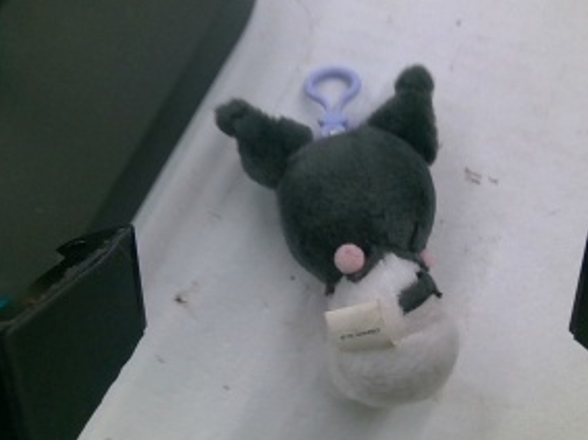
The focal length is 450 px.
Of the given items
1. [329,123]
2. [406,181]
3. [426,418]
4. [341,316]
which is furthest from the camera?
[329,123]

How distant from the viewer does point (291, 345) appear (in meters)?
0.20

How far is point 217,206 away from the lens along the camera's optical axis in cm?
21.6

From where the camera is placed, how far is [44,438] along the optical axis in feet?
0.21

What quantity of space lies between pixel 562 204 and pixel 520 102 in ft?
0.18

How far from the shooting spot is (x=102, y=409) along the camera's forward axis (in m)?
0.20

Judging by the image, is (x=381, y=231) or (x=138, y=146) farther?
(x=138, y=146)

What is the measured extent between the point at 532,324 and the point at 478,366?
30 millimetres

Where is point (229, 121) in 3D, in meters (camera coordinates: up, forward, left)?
(0.041, 0.188, 0.026)

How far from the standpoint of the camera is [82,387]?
0.07m

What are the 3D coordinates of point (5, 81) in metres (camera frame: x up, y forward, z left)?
(0.073, 0.241, 0.151)

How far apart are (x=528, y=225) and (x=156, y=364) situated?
0.18m

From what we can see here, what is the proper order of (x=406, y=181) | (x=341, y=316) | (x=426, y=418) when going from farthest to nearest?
(x=426, y=418), (x=406, y=181), (x=341, y=316)

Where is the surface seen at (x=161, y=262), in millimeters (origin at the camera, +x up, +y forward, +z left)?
(-20, 211, 61)

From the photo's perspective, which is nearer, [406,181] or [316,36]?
[406,181]

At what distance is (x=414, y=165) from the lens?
0.544 ft

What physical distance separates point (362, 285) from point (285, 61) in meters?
0.14

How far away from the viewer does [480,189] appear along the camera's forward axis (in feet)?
0.68

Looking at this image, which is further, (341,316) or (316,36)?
(316,36)

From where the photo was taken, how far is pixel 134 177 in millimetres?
201

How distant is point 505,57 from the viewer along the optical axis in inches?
8.73

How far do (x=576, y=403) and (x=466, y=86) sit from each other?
151mm

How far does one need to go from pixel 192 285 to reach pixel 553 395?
6.39 inches
